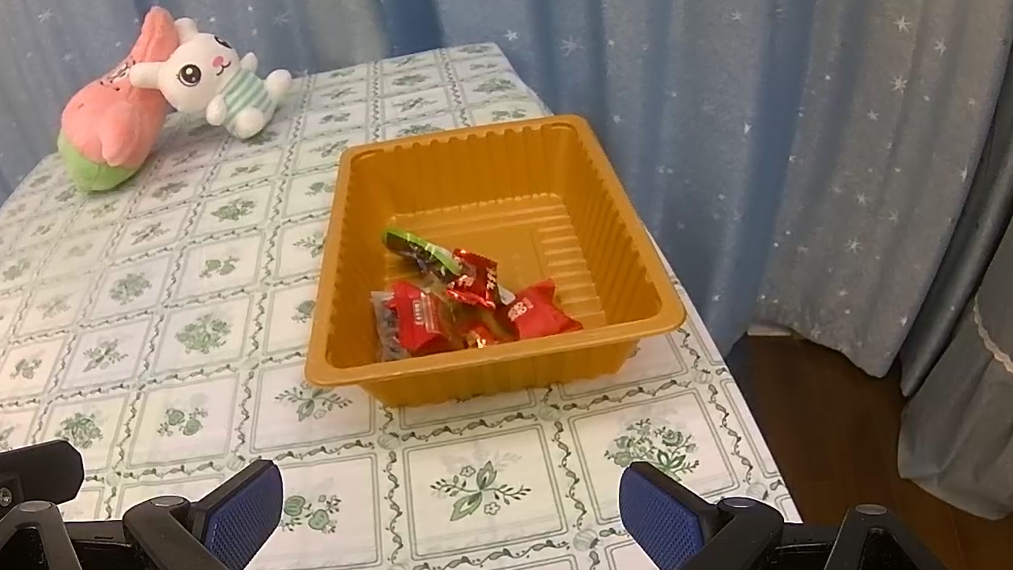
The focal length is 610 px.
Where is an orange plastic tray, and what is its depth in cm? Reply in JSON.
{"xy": [531, 194], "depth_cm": 51.9}
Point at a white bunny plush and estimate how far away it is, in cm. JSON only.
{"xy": [204, 74], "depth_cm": 63.0}
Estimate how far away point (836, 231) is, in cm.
104.5
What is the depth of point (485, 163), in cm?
50.5
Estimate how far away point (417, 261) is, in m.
0.445
